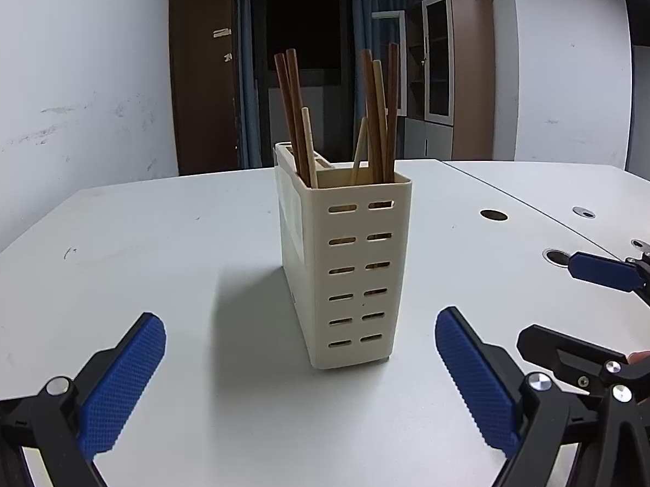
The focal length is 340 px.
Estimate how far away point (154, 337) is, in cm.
9.9
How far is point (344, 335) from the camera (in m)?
0.254
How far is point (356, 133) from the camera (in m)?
3.198
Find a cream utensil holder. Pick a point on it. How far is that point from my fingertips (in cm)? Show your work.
Where the fingertips would meet: at (301, 310), depth: about 13.1 cm
Cream utensil holder: at (344, 237), depth: about 22.0 cm
Ahead = object depth - fingertip depth = 22.0 - 13.1 = 8.9 cm
Right of the fingertips: about 2.8 cm
Down from the fingertips: about -2.5 cm
Total distance = sqrt(ahead^2 + right^2 + down^2) = sqrt(8.9^2 + 2.8^2 + (-2.5)^2) = 9.7 cm
